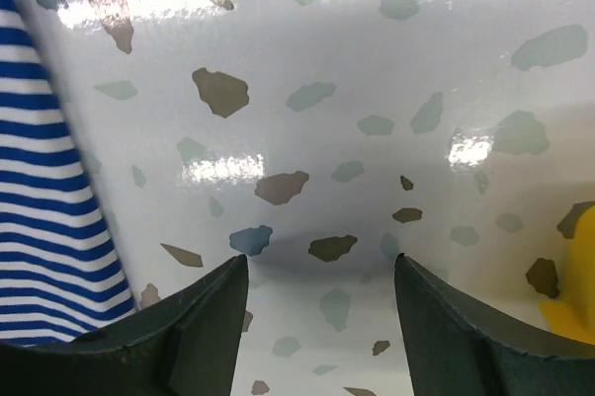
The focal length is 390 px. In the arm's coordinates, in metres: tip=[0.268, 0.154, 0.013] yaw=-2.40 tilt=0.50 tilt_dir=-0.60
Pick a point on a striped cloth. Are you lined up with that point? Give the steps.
Striped cloth: pixel (64, 289)
Spot straight below the gripper: (322, 259)
Offset right in the image ≈ -0.117 m
Offset up in the image ≈ -0.022 m
Image right, in the arm's axes = (cos(yaw), sin(yaw)) = (cos(-2.40), sin(-2.40)) = (-0.737, -0.675)
Image up, in the arm's axes = (-sin(yaw), cos(yaw)) = (0.675, -0.737)
Move = offset right × image right + offset up × image up = -0.117 × (-0.737, -0.675) + (-0.022) × (0.675, -0.737) = (0.071, 0.095) m
Goal = tip + move = (0.268, 0.154) + (0.071, 0.095) = (0.339, 0.249) m
Length of the move = √(0.071² + 0.095²) = 0.119 m
Lined up (within 0.02 m)? 0.119 ≥ 0.02, so no
